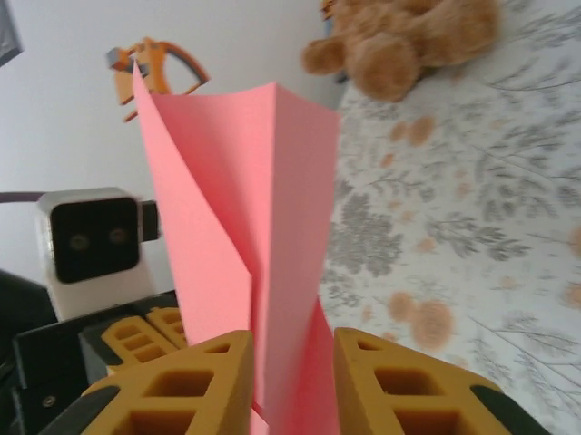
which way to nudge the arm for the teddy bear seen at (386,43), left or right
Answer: right
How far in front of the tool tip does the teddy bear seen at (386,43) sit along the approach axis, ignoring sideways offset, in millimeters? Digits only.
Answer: 307
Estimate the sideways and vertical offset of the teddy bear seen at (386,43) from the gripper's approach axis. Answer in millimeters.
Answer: 89 right and 71 up
